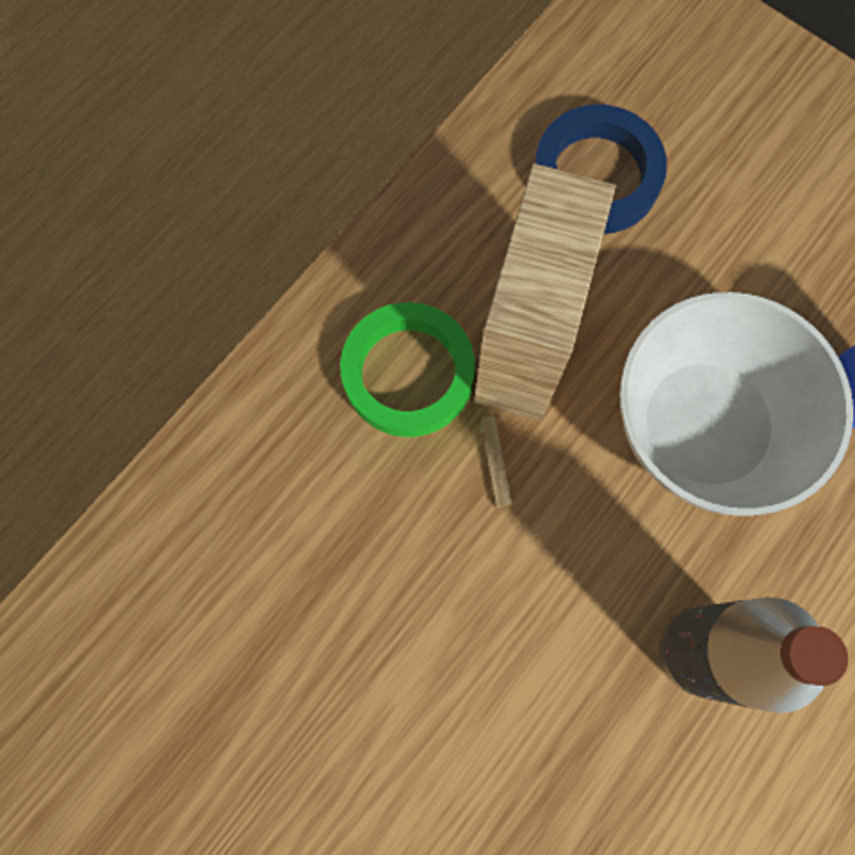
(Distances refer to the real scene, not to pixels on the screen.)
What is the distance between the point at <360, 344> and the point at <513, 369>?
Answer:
around 147 mm
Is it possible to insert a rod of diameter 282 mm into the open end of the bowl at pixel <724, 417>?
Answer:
no
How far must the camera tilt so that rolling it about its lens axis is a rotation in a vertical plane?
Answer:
around 76°
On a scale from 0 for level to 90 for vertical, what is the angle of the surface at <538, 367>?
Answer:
around 90°
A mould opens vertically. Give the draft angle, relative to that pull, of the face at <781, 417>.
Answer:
around 35°
